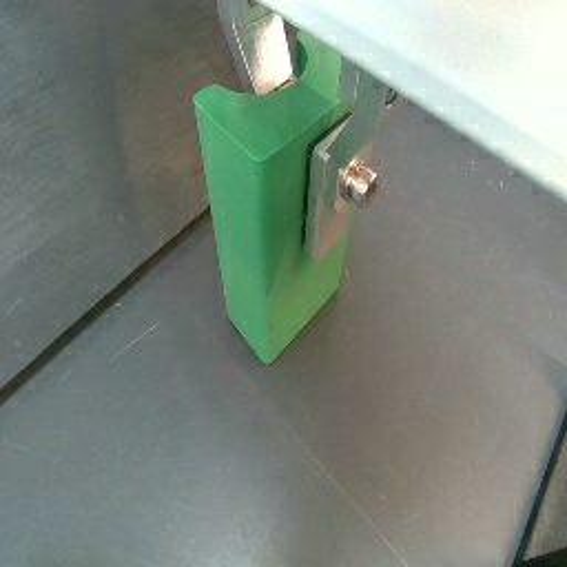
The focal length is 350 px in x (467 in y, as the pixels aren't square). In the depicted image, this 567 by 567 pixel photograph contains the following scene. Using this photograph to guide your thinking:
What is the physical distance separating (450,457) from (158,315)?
16.1cm

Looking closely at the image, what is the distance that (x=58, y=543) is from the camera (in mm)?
149

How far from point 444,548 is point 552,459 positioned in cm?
5.9

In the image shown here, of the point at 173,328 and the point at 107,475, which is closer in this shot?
the point at 107,475

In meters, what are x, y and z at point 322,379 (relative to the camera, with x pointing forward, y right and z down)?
(0.178, 0.023, 0.036)

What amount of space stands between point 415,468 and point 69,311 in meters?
0.186

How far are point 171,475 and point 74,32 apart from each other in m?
0.184

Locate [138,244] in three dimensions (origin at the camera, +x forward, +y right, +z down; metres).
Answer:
(0.207, -0.083, -0.018)

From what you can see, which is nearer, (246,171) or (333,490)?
(246,171)

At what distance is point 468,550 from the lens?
0.140 meters

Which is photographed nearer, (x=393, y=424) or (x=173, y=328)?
(x=393, y=424)

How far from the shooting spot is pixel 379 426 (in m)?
0.165

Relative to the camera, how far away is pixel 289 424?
0.168 meters

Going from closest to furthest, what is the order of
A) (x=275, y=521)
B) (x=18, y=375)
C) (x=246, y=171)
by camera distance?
(x=246, y=171)
(x=275, y=521)
(x=18, y=375)

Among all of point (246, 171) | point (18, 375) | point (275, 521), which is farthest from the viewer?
point (18, 375)

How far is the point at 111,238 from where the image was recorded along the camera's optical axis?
20.0 centimetres

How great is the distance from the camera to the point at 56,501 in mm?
156

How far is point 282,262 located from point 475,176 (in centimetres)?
16.8

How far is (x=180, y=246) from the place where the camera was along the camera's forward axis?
0.225 meters

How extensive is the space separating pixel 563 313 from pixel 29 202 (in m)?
0.290

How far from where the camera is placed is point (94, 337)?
0.643ft

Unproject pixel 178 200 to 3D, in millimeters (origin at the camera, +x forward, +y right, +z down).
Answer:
(218, -62, -40)

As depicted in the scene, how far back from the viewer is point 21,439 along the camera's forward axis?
17.1 cm
